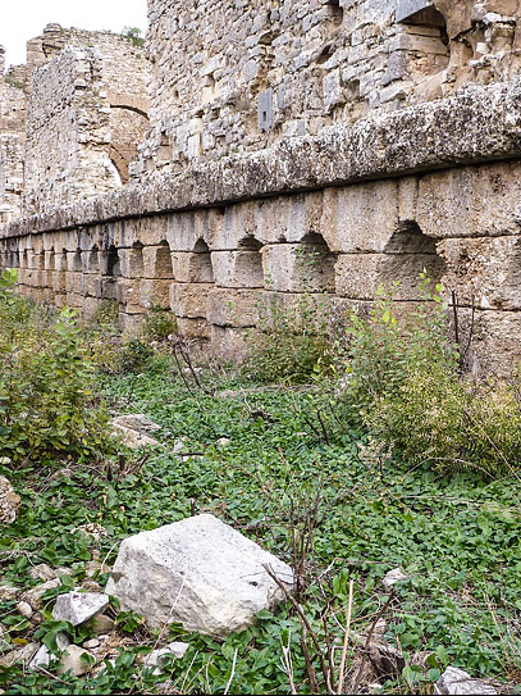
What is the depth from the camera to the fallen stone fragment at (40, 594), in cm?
309.6
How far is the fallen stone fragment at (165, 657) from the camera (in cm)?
279.5
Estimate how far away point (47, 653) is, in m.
2.75
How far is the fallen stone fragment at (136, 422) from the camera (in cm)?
574.2
